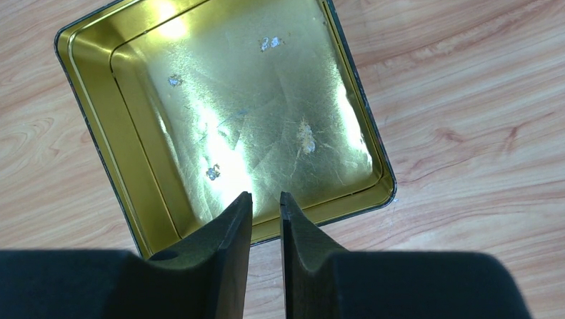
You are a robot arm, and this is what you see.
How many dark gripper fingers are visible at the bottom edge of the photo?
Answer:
Two dark gripper fingers are visible.
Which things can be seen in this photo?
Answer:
A gold-coloured metal tin or lid, a wood-grain surface and the dark fingers of a gripper can be seen.
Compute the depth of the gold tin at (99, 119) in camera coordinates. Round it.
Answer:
20 cm.
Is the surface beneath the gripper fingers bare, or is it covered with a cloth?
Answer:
Bare, with no cloth
